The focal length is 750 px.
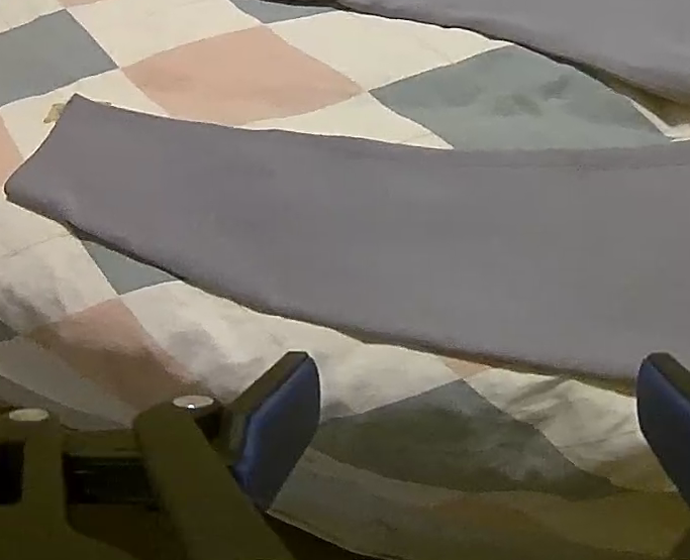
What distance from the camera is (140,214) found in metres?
0.530

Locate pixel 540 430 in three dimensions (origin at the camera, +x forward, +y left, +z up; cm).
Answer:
(41.7, -11.0, -8.8)

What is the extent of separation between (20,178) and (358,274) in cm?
30.2

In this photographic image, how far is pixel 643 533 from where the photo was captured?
0.448 m

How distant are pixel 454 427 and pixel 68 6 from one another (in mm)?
595

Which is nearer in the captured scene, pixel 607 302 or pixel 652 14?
pixel 607 302

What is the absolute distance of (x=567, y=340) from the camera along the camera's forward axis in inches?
16.42

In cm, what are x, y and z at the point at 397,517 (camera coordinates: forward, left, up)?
(54.3, -3.4, -17.8)

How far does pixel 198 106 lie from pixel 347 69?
12.5 centimetres

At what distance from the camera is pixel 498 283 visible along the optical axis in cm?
44.8

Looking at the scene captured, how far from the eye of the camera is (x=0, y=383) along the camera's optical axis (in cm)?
64.9

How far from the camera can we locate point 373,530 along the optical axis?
576mm

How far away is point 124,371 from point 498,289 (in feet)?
0.892

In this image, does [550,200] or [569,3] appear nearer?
[550,200]

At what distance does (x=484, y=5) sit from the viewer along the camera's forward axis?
22.96 inches

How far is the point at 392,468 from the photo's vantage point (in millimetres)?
484

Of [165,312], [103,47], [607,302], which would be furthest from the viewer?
[103,47]

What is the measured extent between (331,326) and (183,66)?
297mm

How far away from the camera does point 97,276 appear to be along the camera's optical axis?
52.4 cm

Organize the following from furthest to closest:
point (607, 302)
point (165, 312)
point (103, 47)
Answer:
point (103, 47) → point (165, 312) → point (607, 302)

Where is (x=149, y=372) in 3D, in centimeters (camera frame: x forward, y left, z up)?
(51.1, 13.8, -6.6)

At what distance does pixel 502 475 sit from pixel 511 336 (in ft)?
0.298

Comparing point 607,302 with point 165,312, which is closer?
point 607,302
